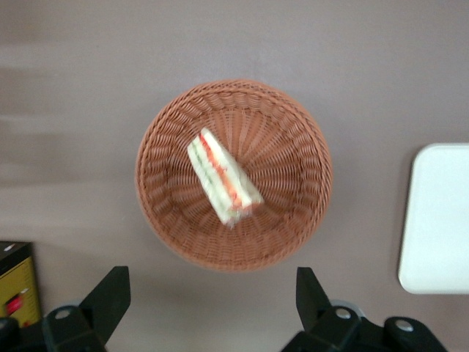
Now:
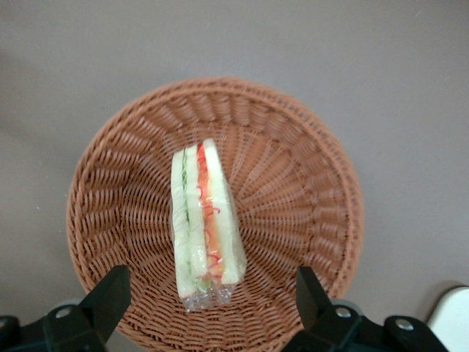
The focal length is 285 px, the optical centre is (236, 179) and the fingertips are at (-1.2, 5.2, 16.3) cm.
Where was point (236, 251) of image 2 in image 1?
[246, 188]
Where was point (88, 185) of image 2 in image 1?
[146, 190]
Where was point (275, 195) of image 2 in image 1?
[262, 144]
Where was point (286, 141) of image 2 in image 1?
[253, 105]
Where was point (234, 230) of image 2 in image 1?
[240, 176]
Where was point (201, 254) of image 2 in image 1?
[225, 197]
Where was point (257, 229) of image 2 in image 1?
[261, 171]
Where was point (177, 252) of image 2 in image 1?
[212, 201]
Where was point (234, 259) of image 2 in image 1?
[245, 192]
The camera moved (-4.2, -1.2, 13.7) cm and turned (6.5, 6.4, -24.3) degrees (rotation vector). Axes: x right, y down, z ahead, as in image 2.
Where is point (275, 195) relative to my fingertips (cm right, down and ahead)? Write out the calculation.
Match in image 1: (262, 144)
Lens distortion: small
Without the rotation = (262, 144) rotated by (-6.5, -6.4, 24.3) degrees = (236, 183)
Disparity in x = 236 - 275 = -39 px
Pixels from centre = 236 - 236 = 0 px
Depth = (focal length * move right - pixels from centre * move ahead) / disparity = (285 * (-4.2) - 0 * 13.7) / (-39) = (-1197 - 0) / (-39) = -1197 / (-39) = 30.7 cm
Right of the camera = (x - centre x) * depth / focal length = (275 - 236) * 30.7 / 285 = 4.2 cm
Down from the camera = (y - centre y) * depth / focal length = (195 - 179) * 30.7 / 285 = 1.7 cm
Offset = (right, down, depth) - fingertips = (4.2, 1.7, 30.7) - (-1.2, 5.2, 16.3) = (5.4, -3.5, 14.4) cm
Between the fingers? no
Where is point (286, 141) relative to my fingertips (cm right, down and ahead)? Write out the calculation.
Match in image 1: (253, 105)
Lens distortion: small
Without the rotation = (253, 105) rotated by (-6.5, -6.4, 24.3) degrees = (244, 145)
Disparity in x = 244 - 286 = -42 px
Pixels from centre = 244 - 236 = 8 px
Depth = (focal length * move right - pixels from centre * move ahead) / disparity = (285 * (-4.2) - 8 * 13.7) / (-42) = (-1197 - 109.6) / (-42) = -1306.6 / (-42) = 31.1 cm
Right of the camera = (x - centre x) * depth / focal length = (286 - 236) * 31.1 / 285 = 5.5 cm
Down from the camera = (y - centre y) * depth / focal length = (141 - 179) * 31.1 / 285 = -4.1 cm
Offset = (right, down, depth) - fingertips = (5.5, -4.1, 31.1) - (-1.2, 5.2, 16.3) = (6.7, -9.3, 14.8) cm
Between the fingers? no
